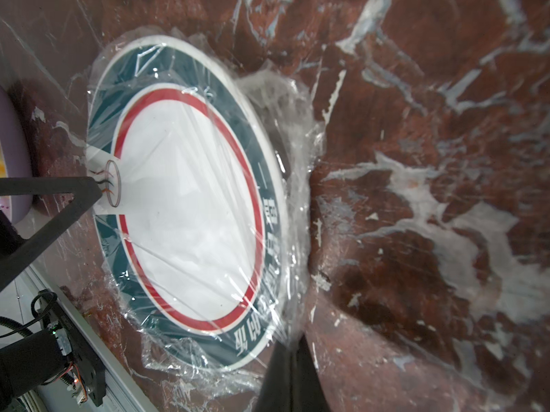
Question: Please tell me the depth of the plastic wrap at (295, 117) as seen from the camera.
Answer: about 0.104m

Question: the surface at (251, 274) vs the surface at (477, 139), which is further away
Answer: the surface at (251, 274)

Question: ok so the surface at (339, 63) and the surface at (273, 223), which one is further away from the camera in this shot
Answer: the surface at (273, 223)

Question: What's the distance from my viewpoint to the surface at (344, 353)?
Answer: about 0.110m

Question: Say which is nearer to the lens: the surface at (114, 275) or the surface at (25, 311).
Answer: the surface at (114, 275)

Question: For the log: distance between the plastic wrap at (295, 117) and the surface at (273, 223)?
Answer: about 0.047m

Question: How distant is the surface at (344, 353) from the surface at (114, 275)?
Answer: about 0.204m

